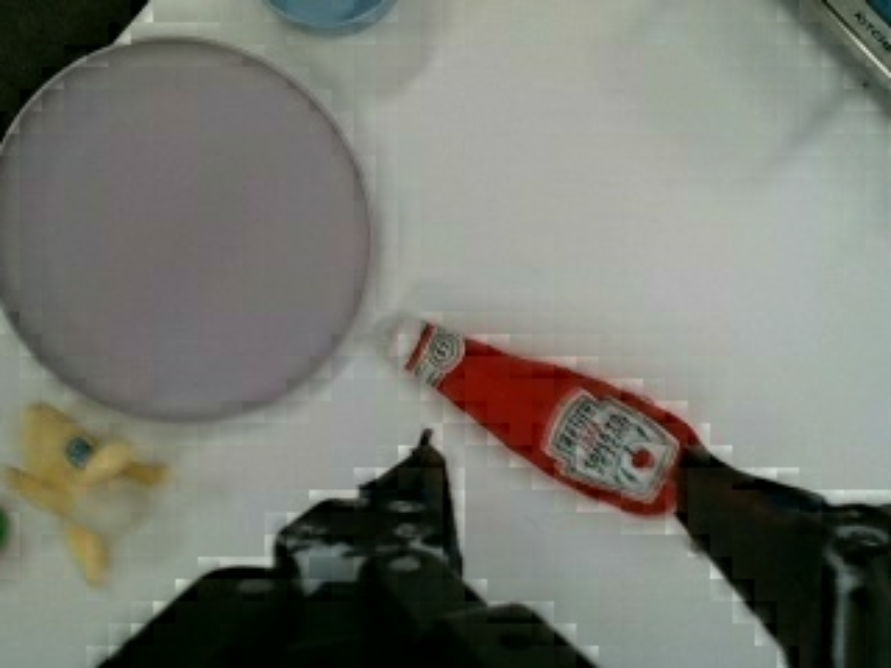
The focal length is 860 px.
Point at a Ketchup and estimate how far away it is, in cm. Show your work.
Pixel: (580, 427)
Edge pixels: (520, 452), (556, 367)
Size in pixels = √((556 − 520)² + (452 − 367)²) = 92 px
Physical size ≈ 5.8 cm
Depth = focal length × physical size ÷ size in pixels = 860 × 5.8 ÷ 92 = 54.2 cm
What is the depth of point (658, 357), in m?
0.572
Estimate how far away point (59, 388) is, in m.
0.558
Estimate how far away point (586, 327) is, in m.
0.572
